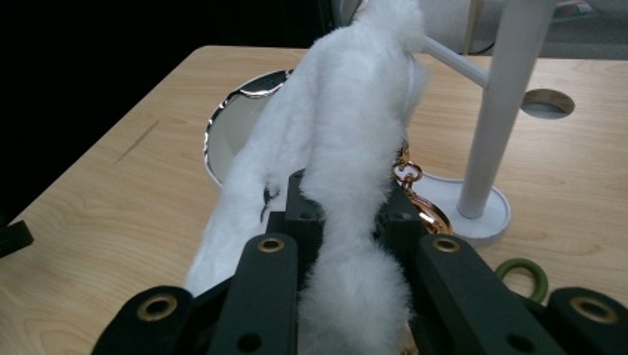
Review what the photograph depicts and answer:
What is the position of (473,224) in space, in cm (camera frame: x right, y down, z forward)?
(12.7, 3.7, 25.5)

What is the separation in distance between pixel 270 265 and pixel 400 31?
3.30 inches

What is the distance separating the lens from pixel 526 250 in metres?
0.247

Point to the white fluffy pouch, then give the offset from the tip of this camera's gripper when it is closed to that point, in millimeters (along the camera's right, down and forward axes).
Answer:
(348,147), offset (1, -15, -22)

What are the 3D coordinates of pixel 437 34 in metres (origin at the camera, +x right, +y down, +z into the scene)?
(0.618, -0.709, 1.592)

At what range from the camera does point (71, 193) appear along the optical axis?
406 mm

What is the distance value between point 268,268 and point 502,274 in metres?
0.230

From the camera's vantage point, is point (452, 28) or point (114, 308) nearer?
point (114, 308)

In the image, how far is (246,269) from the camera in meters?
0.064

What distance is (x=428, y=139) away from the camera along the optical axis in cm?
33.8

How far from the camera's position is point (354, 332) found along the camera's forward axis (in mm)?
68

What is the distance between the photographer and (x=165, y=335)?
0.050 metres

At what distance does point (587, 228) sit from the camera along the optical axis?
24.7 centimetres

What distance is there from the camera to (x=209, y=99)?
476 millimetres

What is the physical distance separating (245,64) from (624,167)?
1.585 feet

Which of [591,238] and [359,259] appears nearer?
[359,259]

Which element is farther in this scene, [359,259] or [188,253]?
[188,253]

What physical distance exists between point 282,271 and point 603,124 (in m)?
0.378
